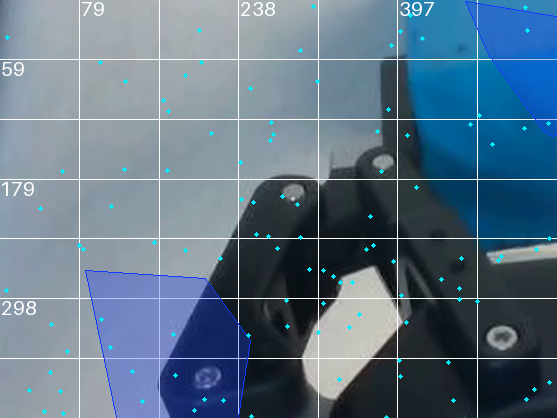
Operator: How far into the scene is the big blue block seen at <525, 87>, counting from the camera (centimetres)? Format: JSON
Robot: {"answer_cm": 21.0}
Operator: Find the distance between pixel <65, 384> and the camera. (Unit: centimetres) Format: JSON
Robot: {"answer_cm": 34.8}
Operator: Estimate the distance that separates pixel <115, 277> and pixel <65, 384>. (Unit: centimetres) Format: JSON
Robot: {"answer_cm": 4.8}
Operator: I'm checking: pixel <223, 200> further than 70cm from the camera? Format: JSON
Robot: {"answer": false}
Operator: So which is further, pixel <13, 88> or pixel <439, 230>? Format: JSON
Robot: {"answer": "pixel <13, 88>"}
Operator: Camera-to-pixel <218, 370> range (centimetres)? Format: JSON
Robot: {"answer_cm": 15.8}
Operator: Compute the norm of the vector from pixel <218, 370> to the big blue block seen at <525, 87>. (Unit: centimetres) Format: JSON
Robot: {"answer_cm": 9.0}
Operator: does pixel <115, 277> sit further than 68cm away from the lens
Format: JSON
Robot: {"answer": false}
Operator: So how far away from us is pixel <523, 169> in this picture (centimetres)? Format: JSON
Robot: {"answer_cm": 21.9}
